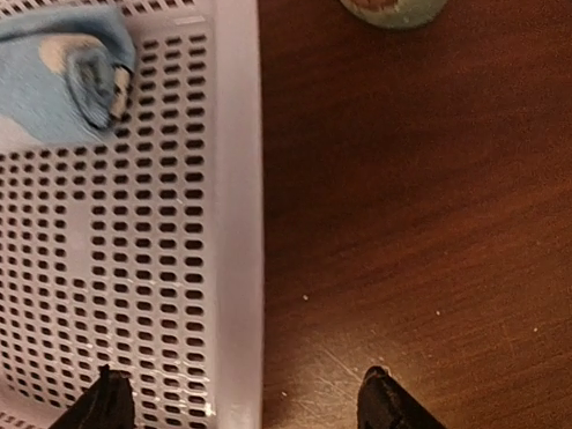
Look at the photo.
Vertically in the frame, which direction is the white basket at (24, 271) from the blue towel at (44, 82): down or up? down
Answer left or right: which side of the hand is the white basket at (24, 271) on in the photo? left
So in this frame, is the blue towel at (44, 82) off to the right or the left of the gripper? left
